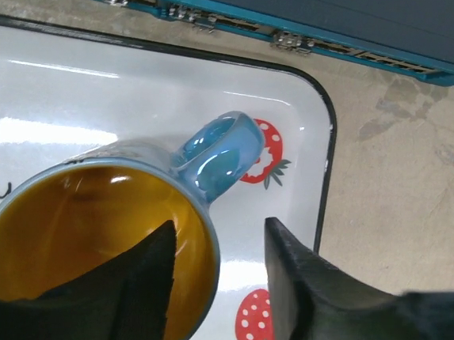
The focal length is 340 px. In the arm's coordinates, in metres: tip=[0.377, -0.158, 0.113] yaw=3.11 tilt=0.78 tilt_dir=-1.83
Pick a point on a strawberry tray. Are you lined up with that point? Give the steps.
Strawberry tray: at (26, 92)
Spot straight below the gripper: (199, 192)
Gap right in the image ≈ -0.108 m
Gap up in the image ≈ 0.067 m
Image right, in the arm's axes = (cos(yaw), sin(yaw)) = (cos(3.11), sin(3.11)) = (-1.000, 0.032)
Image up, in the arm's axes = (-sin(yaw), cos(yaw)) = (-0.032, -1.000)
Move = gap right × image right + gap up × image up = -0.108 × (-1.000, 0.032) + 0.067 × (-0.032, -1.000) = (0.106, -0.070) m
Target = tip + move = (0.377, -0.158) + (0.106, -0.070) = (0.483, -0.228) m
Length of the move = √(0.106² + (-0.070)²) = 0.127 m
Lined up (within 0.02 m)? 0.127 ≥ 0.02, so no
